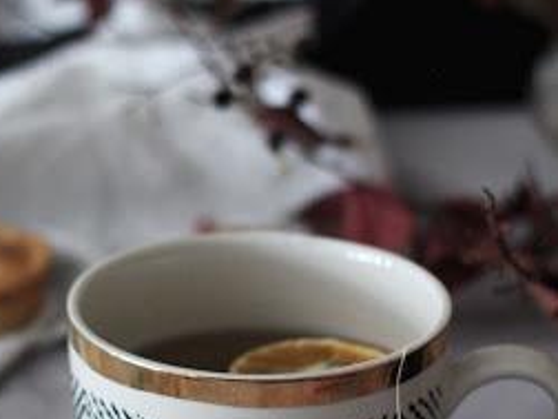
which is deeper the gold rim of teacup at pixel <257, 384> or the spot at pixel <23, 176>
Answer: the spot at pixel <23, 176>
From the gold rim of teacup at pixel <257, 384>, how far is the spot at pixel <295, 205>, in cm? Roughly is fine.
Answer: 35 centimetres
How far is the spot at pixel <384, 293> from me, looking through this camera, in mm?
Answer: 799 millimetres
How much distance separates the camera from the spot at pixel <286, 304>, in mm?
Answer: 820 millimetres
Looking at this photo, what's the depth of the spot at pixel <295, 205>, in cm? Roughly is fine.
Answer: 105 centimetres
